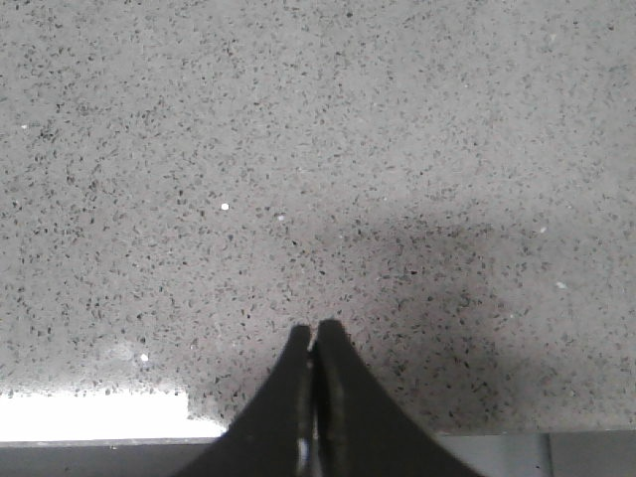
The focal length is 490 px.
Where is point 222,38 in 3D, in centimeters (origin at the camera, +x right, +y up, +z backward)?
(-4.9, 10.0, -26.1)

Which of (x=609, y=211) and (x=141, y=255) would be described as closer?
(x=141, y=255)

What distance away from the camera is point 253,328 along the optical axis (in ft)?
0.752

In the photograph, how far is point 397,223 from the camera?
245 mm

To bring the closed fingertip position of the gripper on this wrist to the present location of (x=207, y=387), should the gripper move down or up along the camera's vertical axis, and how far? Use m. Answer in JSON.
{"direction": "down", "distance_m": 0.040}

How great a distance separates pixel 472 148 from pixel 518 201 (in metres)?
0.036

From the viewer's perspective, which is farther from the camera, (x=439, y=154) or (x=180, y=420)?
(x=439, y=154)

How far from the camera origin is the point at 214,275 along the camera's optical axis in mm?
233

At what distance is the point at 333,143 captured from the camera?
0.826 ft

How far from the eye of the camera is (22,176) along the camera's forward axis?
0.238 meters

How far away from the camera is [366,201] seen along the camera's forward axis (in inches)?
9.70

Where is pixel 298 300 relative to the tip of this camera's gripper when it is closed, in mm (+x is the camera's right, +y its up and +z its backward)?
(-11, -3, -117)

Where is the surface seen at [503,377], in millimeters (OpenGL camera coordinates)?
(89, -71, -232)

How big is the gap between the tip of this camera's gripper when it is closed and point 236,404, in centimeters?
12.2

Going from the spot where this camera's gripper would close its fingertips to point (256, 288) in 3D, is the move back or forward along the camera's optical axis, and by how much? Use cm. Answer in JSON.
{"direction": "forward", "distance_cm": 11.7}

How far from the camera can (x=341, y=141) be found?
0.828 feet

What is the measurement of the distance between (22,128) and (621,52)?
0.320 metres

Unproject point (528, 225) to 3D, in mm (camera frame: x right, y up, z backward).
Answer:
(108, 1, -249)

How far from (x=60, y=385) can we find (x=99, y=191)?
0.090 m

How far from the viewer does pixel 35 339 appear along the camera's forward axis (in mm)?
222

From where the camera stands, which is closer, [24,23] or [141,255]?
[141,255]

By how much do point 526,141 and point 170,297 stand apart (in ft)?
0.647

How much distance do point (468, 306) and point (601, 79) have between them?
14.8cm

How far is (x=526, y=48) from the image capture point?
0.890 ft

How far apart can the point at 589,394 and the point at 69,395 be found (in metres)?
0.239
